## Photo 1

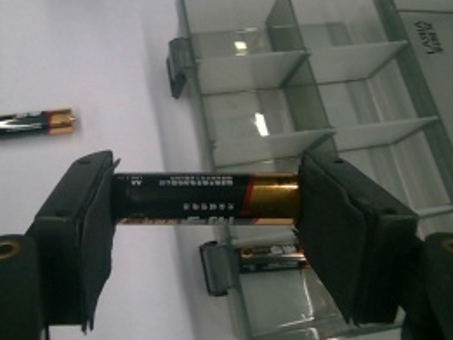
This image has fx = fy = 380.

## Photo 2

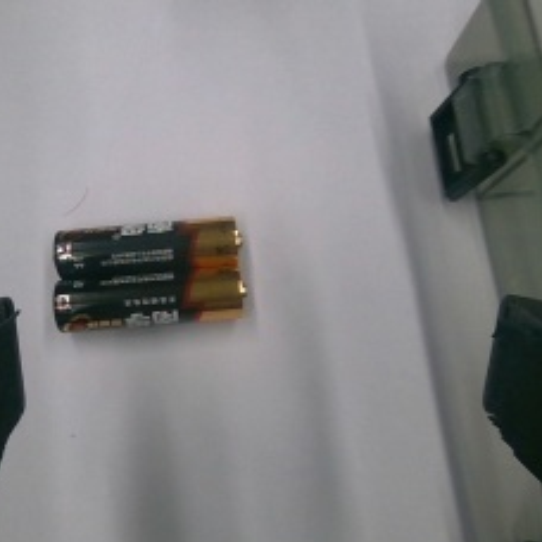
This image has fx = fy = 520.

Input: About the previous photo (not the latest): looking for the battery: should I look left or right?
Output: left
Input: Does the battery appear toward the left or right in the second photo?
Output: left
